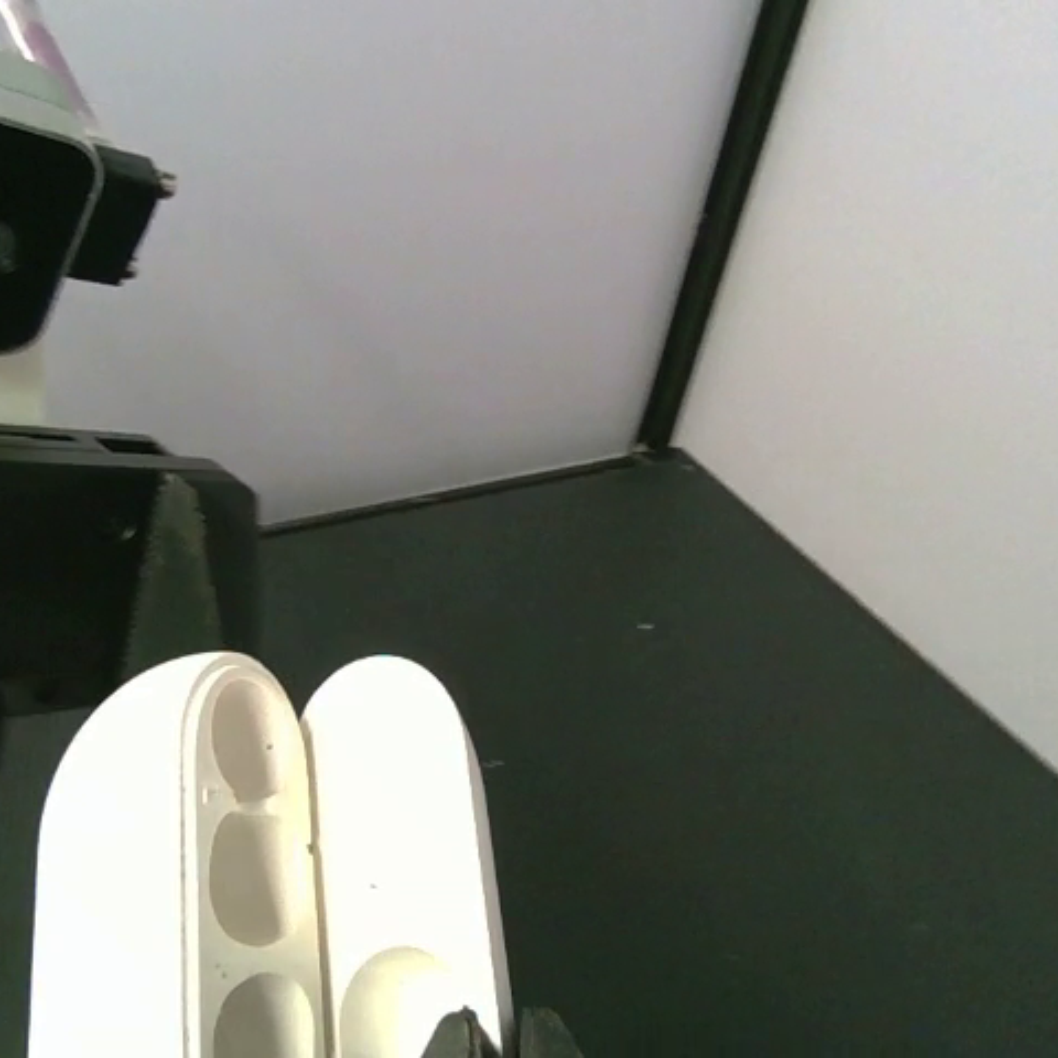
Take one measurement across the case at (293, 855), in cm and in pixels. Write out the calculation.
Actual size ≈ 4.8 cm
Endpoints: (40, 855), (490, 855)
Size in pixels = 490 - 40 = 450 px
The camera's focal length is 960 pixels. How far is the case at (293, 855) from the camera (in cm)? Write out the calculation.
Distance = focal length × actual size / size in pixels = 960 × 4.8 / 450 = 10.2 cm
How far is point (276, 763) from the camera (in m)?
0.11
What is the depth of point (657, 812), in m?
0.58
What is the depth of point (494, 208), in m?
0.75
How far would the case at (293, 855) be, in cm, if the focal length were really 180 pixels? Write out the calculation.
Distance = focal length × actual size / size in pixels = 180 × 4.8 / 450 = 1.9 cm
